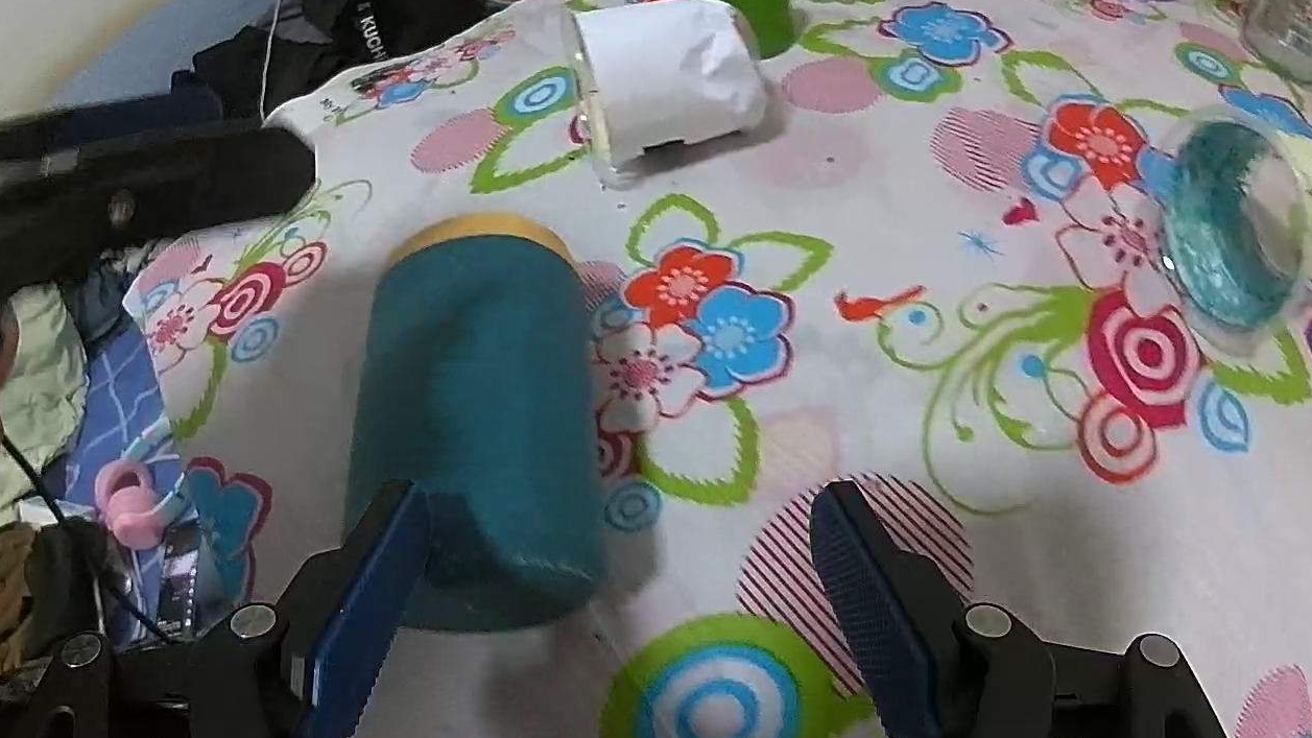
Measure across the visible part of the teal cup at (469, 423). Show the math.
True size: about 6.1 cm
Edge pixels: (353, 428), (593, 419)
Apparent size = sqrt((593 - 353)^2 + (428 - 419)^2) = 240 px
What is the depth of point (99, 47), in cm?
90.6
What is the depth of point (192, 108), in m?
0.169
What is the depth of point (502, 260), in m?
0.173
